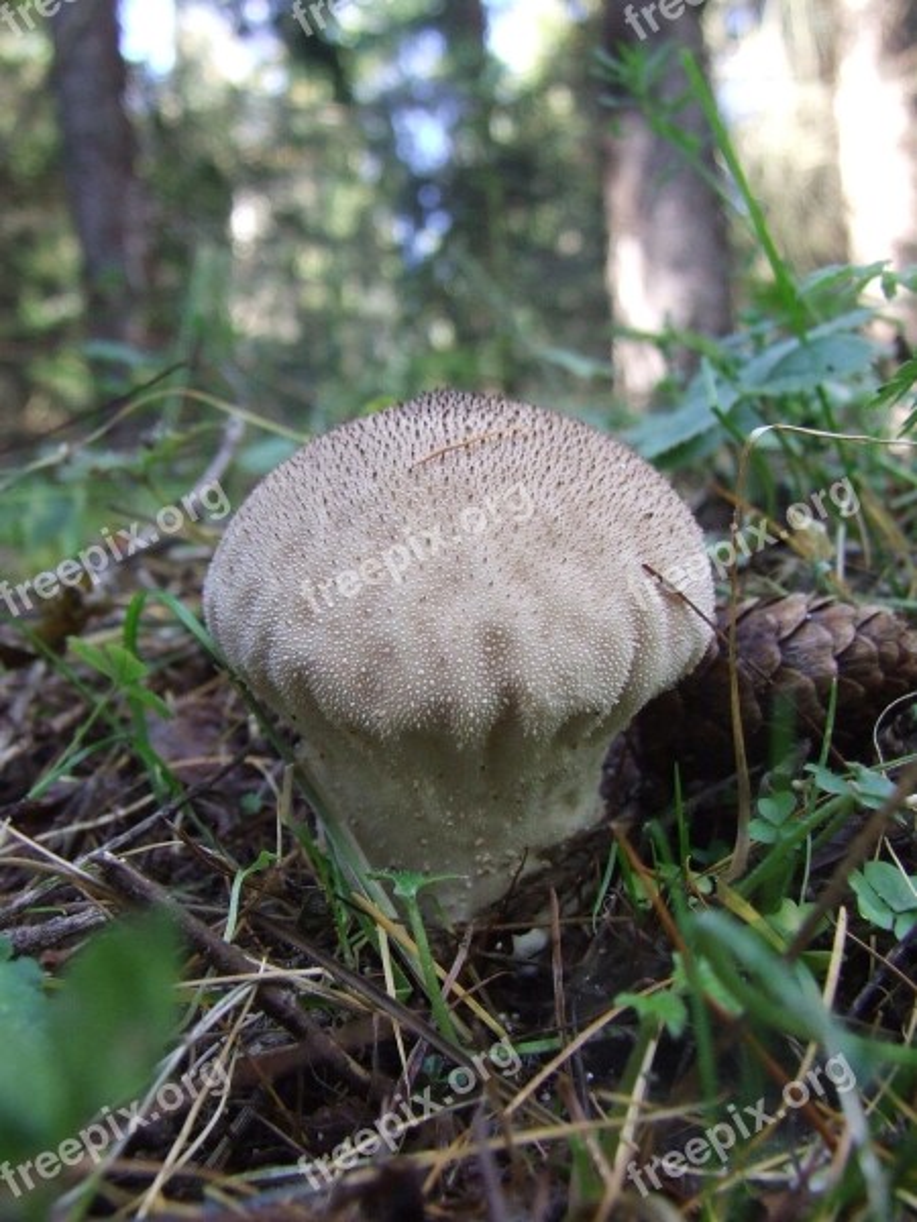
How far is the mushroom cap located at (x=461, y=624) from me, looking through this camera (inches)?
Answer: approximately 6.0 in
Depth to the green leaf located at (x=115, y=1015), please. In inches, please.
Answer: approximately 4.7 in
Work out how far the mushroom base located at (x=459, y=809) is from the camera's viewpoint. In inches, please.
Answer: approximately 6.9 in
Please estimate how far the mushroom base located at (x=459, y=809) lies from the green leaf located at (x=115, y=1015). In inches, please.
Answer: approximately 2.5 in
